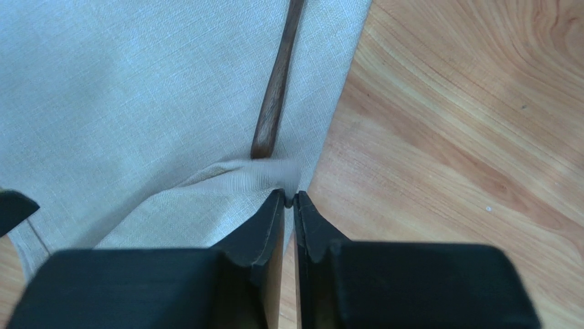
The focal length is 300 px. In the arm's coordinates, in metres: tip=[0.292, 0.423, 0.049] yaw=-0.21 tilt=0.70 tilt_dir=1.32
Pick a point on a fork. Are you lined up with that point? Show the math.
Fork: at (277, 92)
Spot straight below the gripper: (287, 197)
Offset right in the image ~ -0.004 m
Offset up in the image ~ 0.052 m
Image right, in the arm's axes = (cos(yaw), sin(yaw)) = (cos(-0.21), sin(-0.21)) = (0.978, -0.208)
Image up, in the arm's axes = (-sin(yaw), cos(yaw)) = (0.208, 0.978)
Move = offset right * image right + offset up * image up = -0.004 * (0.978, -0.208) + 0.052 * (0.208, 0.978) = (0.007, 0.052) m
Target = tip + move = (0.292, 0.423) + (0.007, 0.052) = (0.299, 0.475) m
Length of the move = sqrt(0.007**2 + 0.052**2) = 0.052 m
Lined up (within 0.02 m)? 0.052 >= 0.02, so no
